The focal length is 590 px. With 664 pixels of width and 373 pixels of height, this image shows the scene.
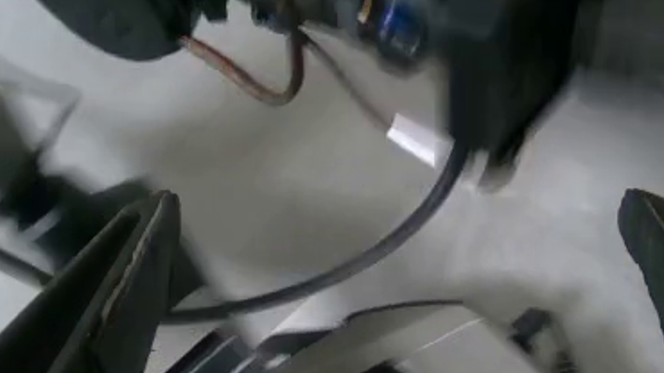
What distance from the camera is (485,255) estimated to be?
0.897m

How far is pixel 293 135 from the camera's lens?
36.96 inches

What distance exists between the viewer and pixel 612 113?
91.4cm

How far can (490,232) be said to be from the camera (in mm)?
916

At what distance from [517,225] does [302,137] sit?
364mm

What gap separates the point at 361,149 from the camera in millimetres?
929

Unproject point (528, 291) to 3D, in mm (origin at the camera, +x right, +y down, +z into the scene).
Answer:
(285, 152, 828)

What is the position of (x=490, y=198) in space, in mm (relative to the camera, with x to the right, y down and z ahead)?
(260, 19, 945)

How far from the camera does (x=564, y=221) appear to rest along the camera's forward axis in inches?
33.87

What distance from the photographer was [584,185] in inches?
34.40

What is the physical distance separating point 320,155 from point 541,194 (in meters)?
0.352

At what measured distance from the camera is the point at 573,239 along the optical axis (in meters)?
0.836

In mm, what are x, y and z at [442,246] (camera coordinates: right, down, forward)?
(183, 99, 955)

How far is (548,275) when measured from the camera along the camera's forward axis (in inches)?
32.53
